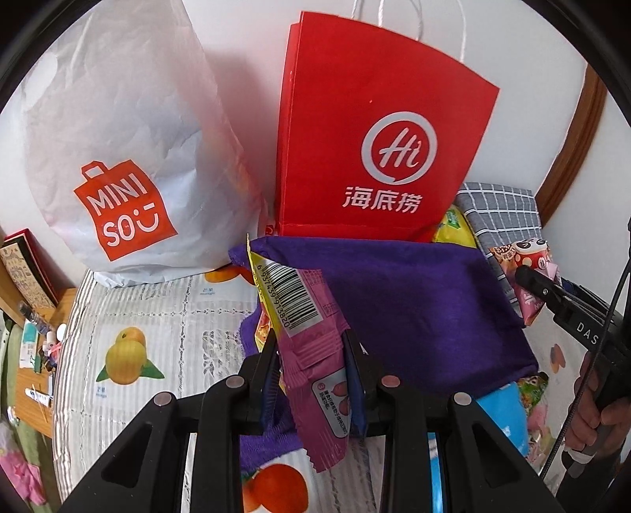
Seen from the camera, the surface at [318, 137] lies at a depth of 190 mm.
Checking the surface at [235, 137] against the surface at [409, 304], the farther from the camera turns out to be the surface at [409, 304].
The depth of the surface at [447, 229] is 326 mm.
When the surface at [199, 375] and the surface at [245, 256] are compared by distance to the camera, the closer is the surface at [199, 375].
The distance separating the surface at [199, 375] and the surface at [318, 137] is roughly 239 mm.
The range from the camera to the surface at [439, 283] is 301 mm.
